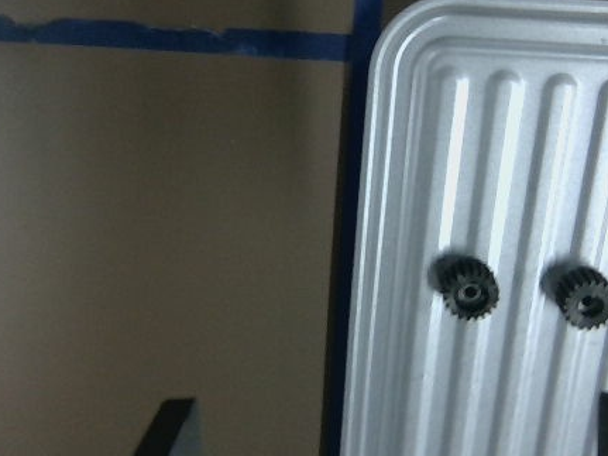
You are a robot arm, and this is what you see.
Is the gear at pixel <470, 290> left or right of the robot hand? Right.
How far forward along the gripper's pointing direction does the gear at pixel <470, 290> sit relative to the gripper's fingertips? 9.2 cm.
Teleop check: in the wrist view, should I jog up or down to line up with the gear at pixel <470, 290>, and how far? 0.3 cm up.
